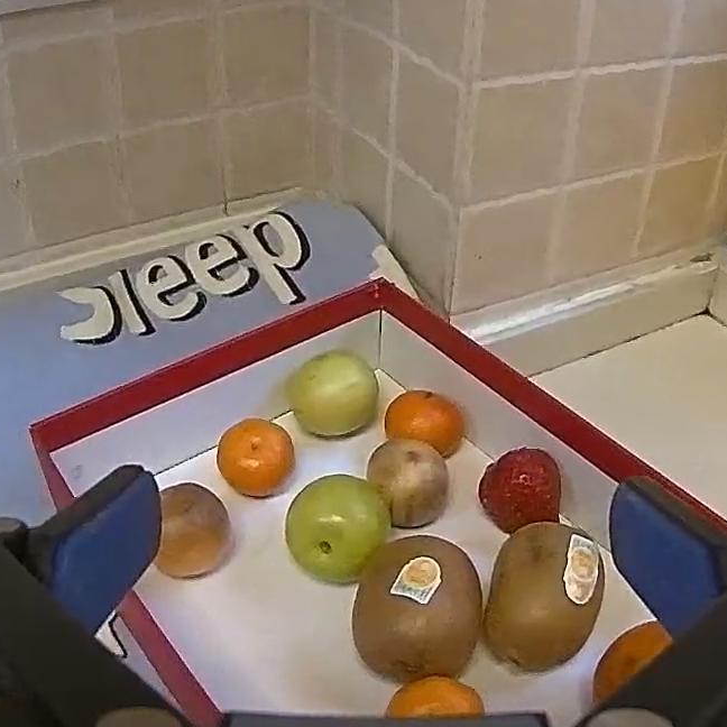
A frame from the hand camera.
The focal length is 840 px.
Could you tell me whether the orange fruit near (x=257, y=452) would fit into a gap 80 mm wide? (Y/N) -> Y
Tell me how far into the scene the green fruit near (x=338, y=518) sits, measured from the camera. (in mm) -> 363 mm
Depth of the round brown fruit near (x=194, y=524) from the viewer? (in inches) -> 14.4 in
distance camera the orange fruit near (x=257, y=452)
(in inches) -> 16.3 in
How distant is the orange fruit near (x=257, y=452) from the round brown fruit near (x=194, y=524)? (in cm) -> 5.9 cm
